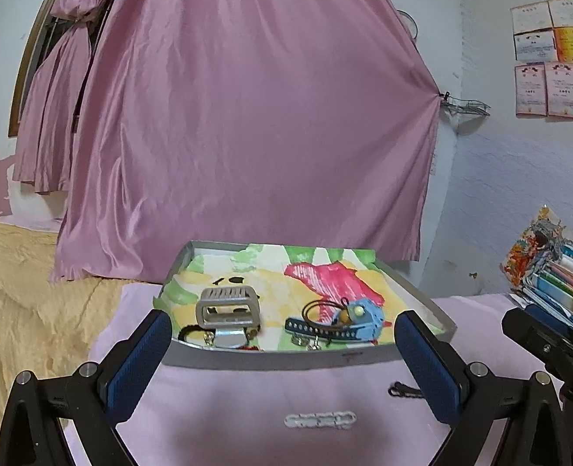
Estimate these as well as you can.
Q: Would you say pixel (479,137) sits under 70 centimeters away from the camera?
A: No.
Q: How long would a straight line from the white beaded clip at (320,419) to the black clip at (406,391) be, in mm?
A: It comes to 95 millimeters.
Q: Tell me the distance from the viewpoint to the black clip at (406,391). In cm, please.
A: The black clip at (406,391) sits about 21.3 centimeters away.
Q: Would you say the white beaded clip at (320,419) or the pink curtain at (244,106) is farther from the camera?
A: The pink curtain is farther.
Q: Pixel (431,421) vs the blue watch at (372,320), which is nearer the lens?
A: Pixel (431,421) is closest.
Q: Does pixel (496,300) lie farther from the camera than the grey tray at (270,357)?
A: Yes.
